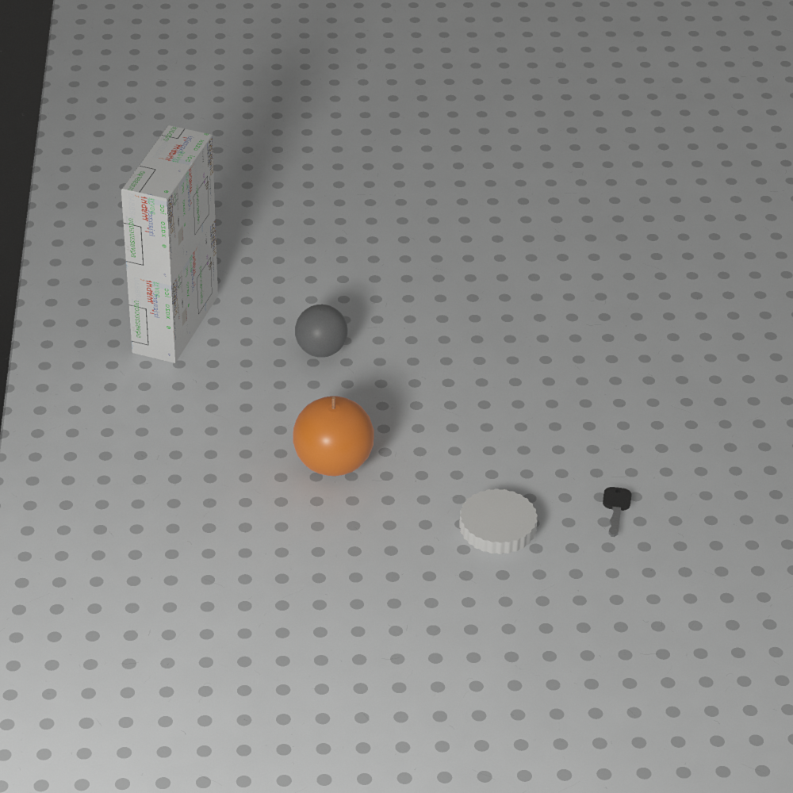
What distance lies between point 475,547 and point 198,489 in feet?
0.712

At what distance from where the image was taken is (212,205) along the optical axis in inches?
74.84

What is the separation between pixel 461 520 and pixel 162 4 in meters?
0.780

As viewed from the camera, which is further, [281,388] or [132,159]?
[132,159]

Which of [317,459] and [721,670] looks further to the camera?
[317,459]

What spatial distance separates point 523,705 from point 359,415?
0.273m

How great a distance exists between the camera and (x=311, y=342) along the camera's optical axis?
6.188 feet

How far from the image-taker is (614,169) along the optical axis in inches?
83.34

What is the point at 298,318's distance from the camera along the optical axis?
74.75 inches

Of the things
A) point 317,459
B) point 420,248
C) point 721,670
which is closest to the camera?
point 721,670

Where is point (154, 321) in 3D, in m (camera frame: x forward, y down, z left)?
(1.879, -0.060, 0.193)

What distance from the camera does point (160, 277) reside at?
1847mm

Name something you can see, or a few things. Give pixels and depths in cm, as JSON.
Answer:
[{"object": "key", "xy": [617, 504], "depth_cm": 178.4}, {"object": "ball", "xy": [321, 331], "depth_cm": 188.2}]

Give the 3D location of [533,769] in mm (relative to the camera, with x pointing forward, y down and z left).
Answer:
(1593, 252, -92)

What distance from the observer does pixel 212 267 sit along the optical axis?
1.937 metres

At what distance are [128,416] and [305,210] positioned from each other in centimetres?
30.4

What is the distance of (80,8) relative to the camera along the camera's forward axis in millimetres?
2299

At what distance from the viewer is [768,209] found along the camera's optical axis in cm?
207.6
